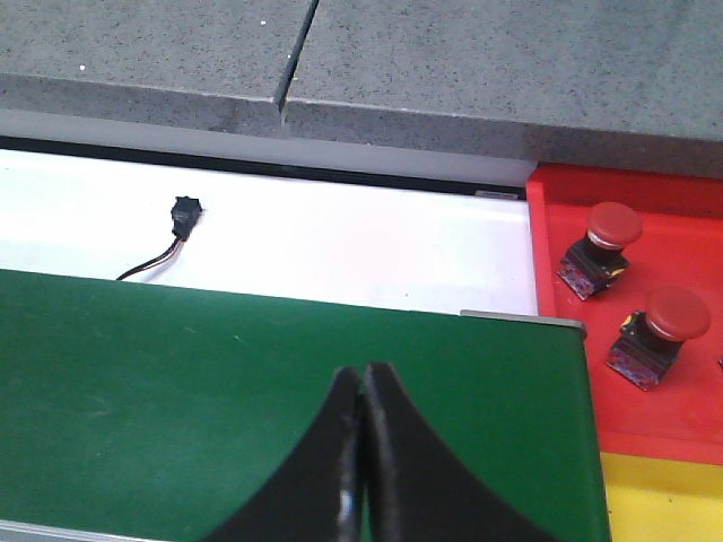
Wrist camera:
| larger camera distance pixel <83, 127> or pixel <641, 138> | pixel <83, 127> |
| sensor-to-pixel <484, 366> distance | 334 mm |
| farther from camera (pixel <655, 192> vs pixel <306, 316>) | pixel <655, 192> |
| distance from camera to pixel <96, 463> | 296 mm |
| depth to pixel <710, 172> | 445 mm |
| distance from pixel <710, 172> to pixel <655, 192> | 42 mm |
